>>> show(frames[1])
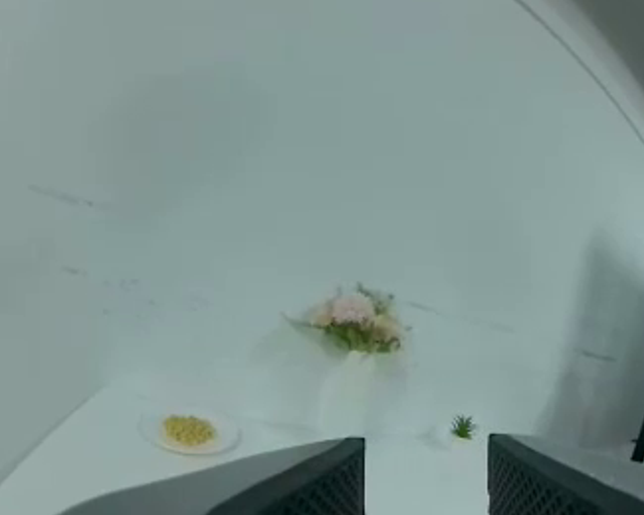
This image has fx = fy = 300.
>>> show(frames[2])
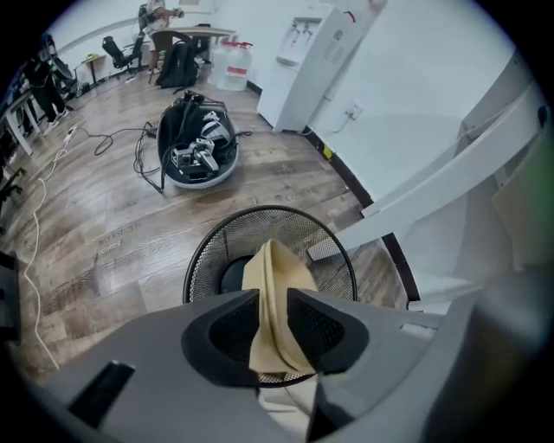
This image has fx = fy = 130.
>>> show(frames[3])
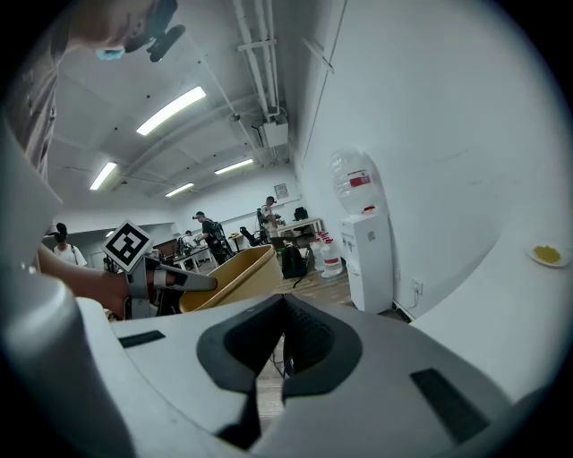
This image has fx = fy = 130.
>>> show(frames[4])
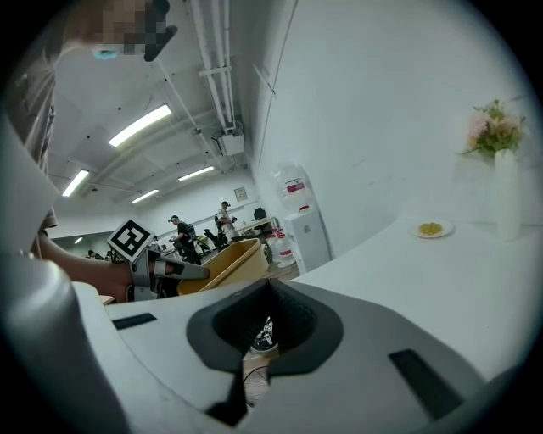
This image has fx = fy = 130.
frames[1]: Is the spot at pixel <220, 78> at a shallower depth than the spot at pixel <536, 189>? yes
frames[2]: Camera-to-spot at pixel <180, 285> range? ~30.0 cm
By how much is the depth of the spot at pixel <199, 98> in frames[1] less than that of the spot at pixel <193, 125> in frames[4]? 196.0 cm
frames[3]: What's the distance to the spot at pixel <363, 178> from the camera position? ~85.7 cm
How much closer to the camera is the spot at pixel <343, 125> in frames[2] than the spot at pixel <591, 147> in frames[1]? 11.3 cm
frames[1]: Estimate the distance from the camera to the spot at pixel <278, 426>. ~56.9 cm
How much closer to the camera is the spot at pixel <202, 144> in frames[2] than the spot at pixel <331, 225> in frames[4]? 64.3 cm
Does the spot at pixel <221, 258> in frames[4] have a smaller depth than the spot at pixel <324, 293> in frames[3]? yes
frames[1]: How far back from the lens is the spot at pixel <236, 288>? ~57.3 cm
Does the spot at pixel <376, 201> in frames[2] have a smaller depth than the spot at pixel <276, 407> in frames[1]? no
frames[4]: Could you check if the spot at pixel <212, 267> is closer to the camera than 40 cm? yes
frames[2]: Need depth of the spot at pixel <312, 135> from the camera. ~86.2 cm
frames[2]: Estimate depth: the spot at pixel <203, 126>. ~42.8 cm
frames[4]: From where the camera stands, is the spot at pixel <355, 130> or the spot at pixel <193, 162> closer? the spot at pixel <355, 130>
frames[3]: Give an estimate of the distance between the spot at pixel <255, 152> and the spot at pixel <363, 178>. ~411.5 cm
